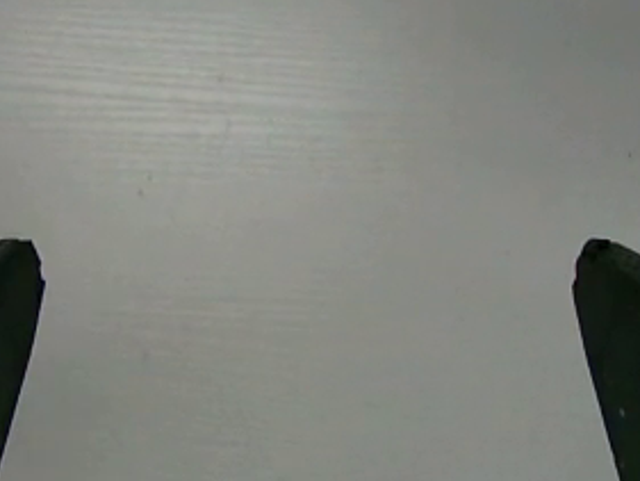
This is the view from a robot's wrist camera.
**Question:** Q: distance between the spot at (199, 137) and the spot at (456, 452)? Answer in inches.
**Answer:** 6.5 in

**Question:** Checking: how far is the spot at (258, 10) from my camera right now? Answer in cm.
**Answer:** 38.4 cm

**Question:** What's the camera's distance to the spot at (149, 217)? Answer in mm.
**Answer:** 383 mm

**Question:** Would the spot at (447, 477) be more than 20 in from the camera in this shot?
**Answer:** no

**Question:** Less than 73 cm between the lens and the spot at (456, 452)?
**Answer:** yes

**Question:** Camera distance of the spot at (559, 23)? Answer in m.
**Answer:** 0.369 m

